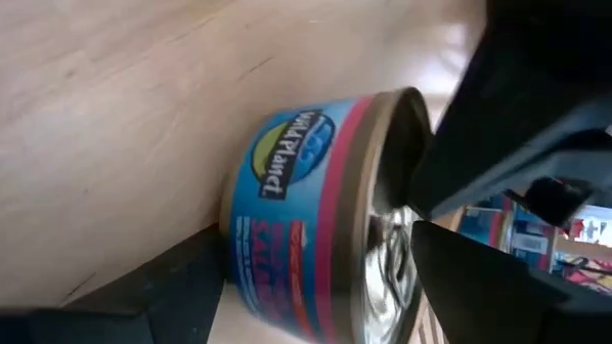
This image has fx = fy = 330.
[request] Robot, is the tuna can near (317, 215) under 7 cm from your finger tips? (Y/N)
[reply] Y
